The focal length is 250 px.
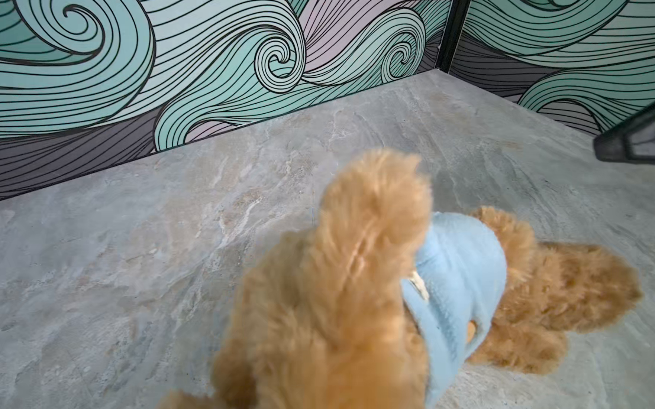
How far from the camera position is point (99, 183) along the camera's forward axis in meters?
0.39

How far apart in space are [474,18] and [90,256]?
35.43 inches

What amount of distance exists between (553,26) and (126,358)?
34.15 inches

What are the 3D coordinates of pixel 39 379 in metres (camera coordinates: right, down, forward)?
(-0.264, 0.150, 0.217)

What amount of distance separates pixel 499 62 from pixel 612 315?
2.141 ft

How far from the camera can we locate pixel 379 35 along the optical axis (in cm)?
61.0

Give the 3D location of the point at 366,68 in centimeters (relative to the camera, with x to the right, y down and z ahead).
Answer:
(9.7, -31.6, 63.8)

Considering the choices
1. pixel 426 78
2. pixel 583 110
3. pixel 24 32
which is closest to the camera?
pixel 24 32

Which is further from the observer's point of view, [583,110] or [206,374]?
[583,110]

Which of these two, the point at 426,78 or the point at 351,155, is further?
the point at 426,78

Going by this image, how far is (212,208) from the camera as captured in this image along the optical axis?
0.36m

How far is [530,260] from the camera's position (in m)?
0.17

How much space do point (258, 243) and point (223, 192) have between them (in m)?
0.12

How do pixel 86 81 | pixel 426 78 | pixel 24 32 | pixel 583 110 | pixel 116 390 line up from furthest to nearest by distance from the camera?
pixel 426 78
pixel 583 110
pixel 86 81
pixel 24 32
pixel 116 390

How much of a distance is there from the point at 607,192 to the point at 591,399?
11.81 inches

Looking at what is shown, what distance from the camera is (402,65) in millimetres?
691

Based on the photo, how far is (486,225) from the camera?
0.552ft

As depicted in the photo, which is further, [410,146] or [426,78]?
[426,78]

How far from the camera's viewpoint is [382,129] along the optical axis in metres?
0.50

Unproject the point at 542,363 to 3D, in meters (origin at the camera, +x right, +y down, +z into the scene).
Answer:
(0.154, 0.107, 0.180)

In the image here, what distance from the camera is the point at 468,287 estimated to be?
0.444ft

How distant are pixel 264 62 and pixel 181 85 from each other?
162 millimetres

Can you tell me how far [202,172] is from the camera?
0.41 meters
